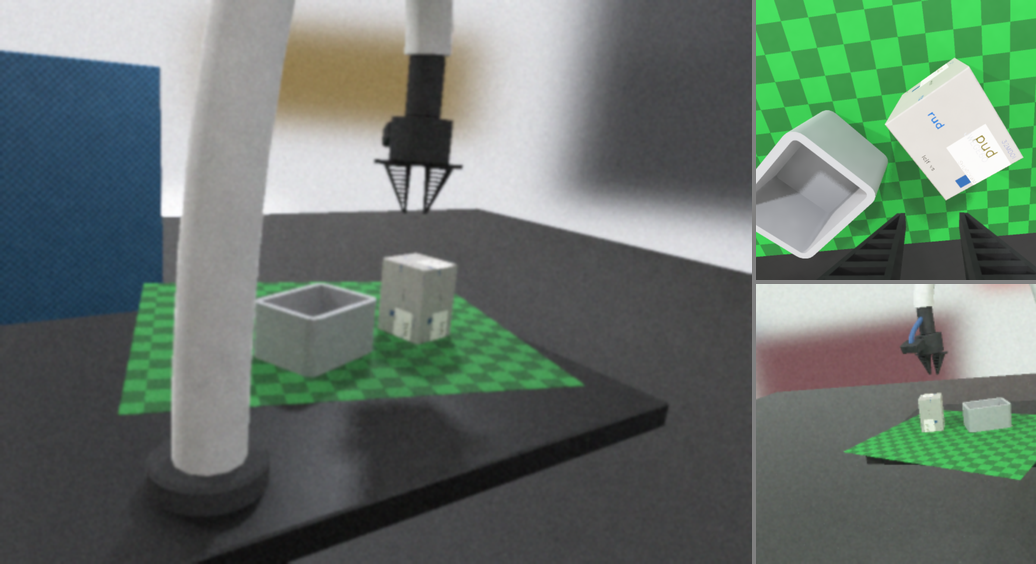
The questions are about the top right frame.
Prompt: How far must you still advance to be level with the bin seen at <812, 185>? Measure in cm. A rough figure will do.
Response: 16 cm

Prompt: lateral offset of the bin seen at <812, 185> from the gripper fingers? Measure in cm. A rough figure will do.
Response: Left 14 cm

